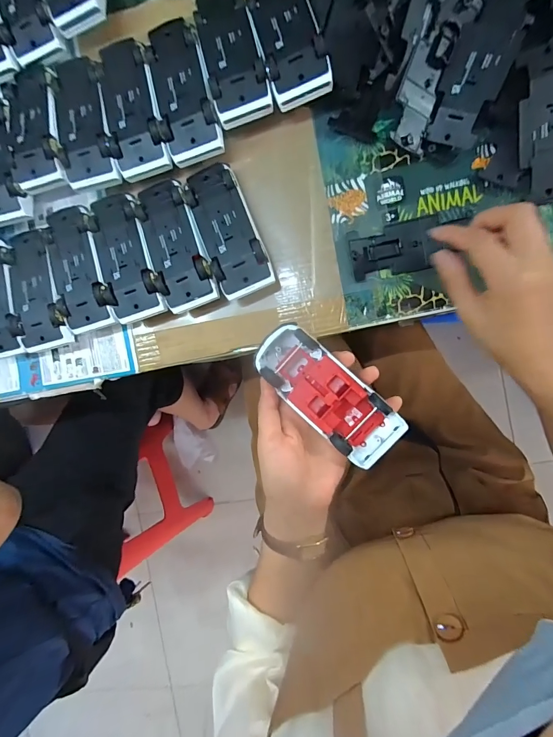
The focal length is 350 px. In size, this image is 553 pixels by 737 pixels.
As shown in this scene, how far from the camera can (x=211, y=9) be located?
324 millimetres

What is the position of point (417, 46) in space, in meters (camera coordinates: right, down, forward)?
(0.120, -0.274, 0.301)

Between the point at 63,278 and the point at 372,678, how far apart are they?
1.364ft

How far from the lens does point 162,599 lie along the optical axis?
1249 millimetres

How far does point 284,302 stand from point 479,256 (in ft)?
0.584

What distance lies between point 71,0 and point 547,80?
422mm

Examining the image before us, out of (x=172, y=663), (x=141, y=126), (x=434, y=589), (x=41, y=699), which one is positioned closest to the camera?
(x=434, y=589)

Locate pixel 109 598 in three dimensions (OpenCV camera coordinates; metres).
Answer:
(-0.288, 0.398, 0.612)

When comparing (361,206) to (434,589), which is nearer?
(434,589)

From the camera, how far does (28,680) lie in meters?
0.503

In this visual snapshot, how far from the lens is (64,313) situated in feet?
1.182

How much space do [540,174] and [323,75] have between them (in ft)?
0.688

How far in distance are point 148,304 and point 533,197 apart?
1.226 feet

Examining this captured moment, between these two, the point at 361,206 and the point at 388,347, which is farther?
the point at 388,347

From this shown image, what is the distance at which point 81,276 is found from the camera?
1.169 feet

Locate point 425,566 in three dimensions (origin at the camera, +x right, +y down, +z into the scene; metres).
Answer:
(0.107, 0.143, 0.256)

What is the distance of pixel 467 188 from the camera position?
1.104ft

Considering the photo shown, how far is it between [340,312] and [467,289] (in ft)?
0.384

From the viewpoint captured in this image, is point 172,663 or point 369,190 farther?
point 172,663

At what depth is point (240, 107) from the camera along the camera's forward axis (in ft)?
1.051

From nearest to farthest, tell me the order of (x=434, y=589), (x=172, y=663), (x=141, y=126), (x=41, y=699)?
(x=434, y=589) → (x=141, y=126) → (x=41, y=699) → (x=172, y=663)

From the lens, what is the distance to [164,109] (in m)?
0.329

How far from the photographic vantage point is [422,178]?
340mm
